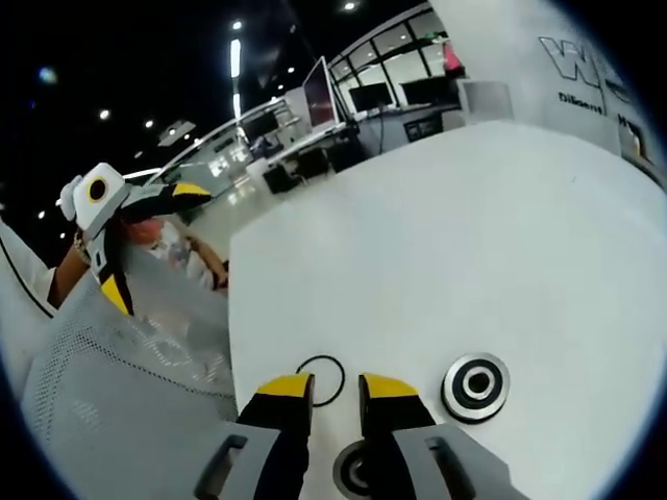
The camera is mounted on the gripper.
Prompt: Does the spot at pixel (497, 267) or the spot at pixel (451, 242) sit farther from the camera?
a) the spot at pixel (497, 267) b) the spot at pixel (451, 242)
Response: b) the spot at pixel (451, 242)

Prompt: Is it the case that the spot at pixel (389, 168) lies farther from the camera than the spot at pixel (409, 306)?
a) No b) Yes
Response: b) Yes

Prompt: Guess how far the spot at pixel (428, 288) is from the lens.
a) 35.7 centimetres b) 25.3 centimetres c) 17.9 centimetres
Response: c) 17.9 centimetres

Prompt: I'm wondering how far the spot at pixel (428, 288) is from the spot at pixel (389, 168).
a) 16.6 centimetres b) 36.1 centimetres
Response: b) 36.1 centimetres

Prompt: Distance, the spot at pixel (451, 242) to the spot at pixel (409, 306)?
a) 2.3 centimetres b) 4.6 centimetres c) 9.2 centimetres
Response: c) 9.2 centimetres

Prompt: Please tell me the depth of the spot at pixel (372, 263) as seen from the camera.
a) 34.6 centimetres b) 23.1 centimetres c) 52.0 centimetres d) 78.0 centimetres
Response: b) 23.1 centimetres

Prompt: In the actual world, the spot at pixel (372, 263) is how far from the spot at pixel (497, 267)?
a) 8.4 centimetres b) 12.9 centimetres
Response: b) 12.9 centimetres

